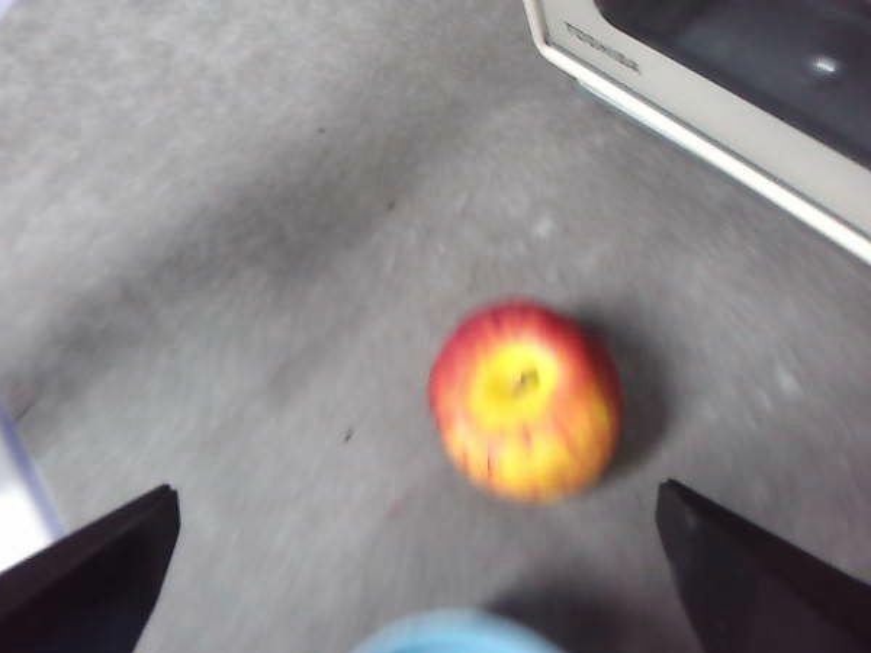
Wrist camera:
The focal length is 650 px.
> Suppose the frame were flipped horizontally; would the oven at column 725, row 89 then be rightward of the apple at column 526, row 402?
no
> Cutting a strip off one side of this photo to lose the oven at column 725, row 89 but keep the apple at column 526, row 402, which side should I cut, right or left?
right
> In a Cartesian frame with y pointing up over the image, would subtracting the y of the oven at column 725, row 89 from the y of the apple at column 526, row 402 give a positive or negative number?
negative
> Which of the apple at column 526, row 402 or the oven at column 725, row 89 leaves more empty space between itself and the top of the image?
the apple
